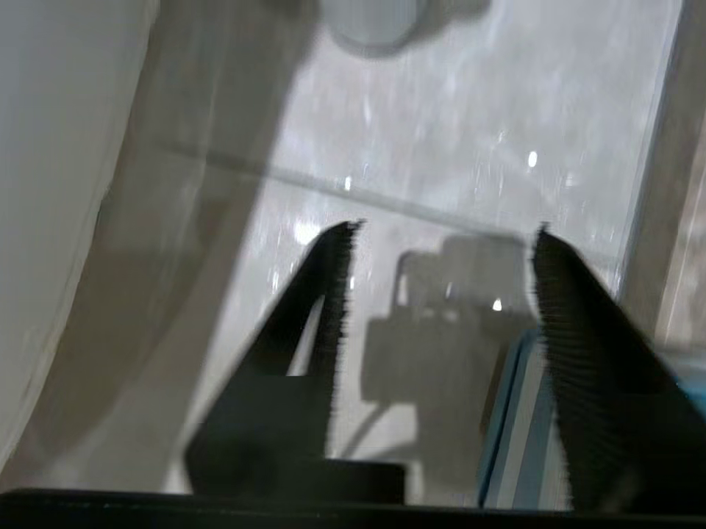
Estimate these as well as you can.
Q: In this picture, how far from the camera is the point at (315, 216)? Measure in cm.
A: ~29.7 centimeters
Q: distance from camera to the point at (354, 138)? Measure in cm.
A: ~29.8 centimeters
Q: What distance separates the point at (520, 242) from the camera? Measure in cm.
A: ~29.2 centimeters
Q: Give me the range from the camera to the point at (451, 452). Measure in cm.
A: ~26.3 centimeters
